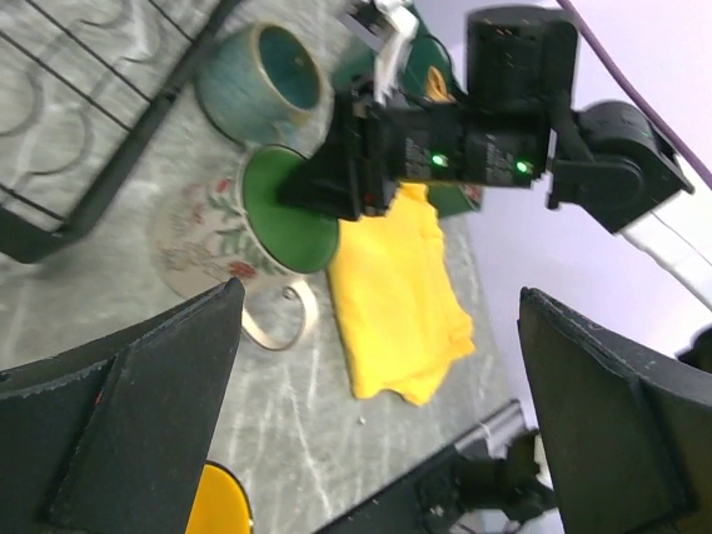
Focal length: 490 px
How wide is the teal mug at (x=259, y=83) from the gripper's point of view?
Somewhere near 9.8 cm.
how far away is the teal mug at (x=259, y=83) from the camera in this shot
Around 41.8 cm.
